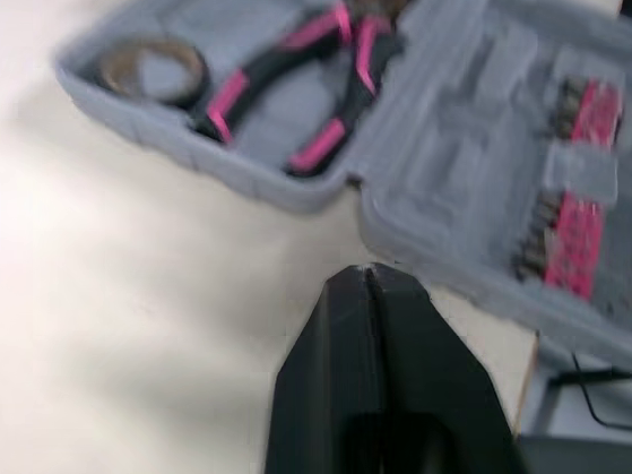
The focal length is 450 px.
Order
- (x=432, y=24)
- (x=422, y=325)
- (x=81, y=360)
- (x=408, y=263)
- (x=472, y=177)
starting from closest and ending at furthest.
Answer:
(x=422, y=325) < (x=81, y=360) < (x=408, y=263) < (x=472, y=177) < (x=432, y=24)

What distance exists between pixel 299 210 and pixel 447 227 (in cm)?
5.7

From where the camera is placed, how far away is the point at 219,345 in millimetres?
142

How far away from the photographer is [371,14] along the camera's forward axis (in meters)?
0.217

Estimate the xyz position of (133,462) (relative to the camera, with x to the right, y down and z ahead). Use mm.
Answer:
(-50, 62, 122)

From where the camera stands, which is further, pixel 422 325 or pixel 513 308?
pixel 513 308

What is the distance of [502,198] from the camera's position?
18.4 cm

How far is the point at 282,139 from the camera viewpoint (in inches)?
7.16

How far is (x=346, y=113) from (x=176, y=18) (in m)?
0.097

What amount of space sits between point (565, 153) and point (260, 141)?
0.427ft

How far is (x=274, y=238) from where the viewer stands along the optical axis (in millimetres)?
165

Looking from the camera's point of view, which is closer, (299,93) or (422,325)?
(422,325)

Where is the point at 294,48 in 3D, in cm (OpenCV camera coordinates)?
(-0.9, -8.3, 19.8)

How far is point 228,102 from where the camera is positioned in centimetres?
17.4

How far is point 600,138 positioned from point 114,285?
20.9cm

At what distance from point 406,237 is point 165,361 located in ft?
0.284

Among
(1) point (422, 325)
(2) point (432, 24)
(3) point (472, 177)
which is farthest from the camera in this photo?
(2) point (432, 24)

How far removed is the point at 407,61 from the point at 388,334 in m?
0.173

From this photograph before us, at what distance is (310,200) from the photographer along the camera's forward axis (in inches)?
6.32

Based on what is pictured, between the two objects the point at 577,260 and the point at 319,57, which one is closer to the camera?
the point at 577,260

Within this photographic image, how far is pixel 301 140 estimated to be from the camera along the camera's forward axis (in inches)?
7.20

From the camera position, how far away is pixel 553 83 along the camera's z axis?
22.3cm

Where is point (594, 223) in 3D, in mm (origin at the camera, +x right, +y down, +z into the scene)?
(108, -5, 171)
